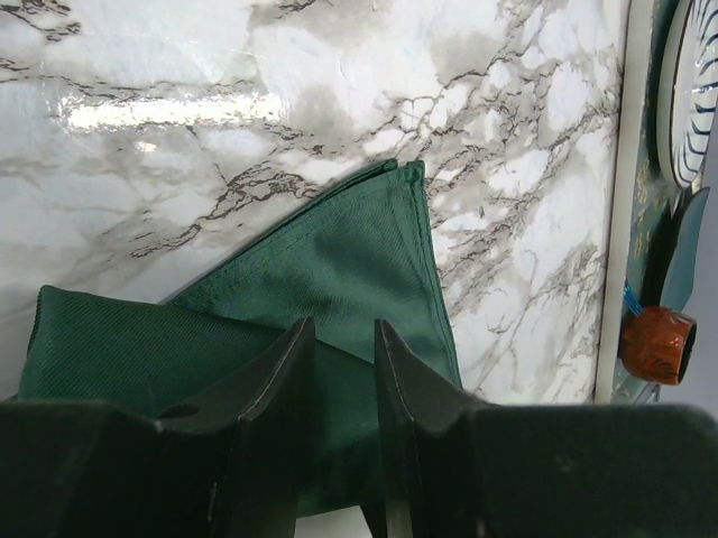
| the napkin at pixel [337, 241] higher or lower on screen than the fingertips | higher |
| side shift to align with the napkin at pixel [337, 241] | left 3 mm |
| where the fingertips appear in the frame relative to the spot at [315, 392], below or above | above |
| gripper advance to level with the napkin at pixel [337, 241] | 38 mm |
